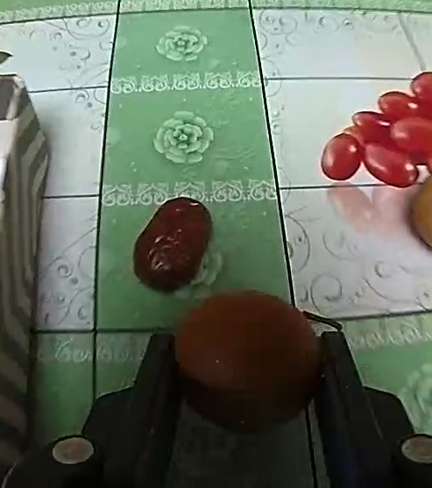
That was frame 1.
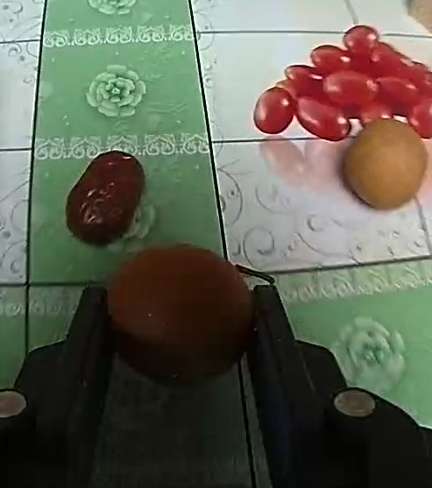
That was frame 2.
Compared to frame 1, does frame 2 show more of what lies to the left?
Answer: No.
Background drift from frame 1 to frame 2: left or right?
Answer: Left.
